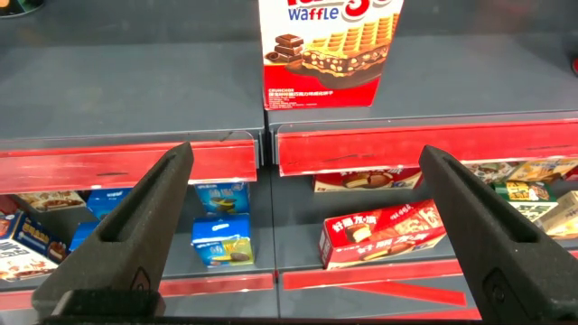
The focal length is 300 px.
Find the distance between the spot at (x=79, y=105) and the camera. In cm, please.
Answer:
Around 26.9 centimeters.
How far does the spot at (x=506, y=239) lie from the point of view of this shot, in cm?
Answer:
Around 7.7 centimeters.
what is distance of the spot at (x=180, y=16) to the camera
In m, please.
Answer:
Around 0.358 meters.
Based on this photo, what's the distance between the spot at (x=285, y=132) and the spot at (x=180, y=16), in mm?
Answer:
Around 226 millimeters.
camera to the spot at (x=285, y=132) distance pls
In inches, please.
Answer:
Around 9.9 inches.
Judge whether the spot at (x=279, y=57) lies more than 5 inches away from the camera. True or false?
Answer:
True.
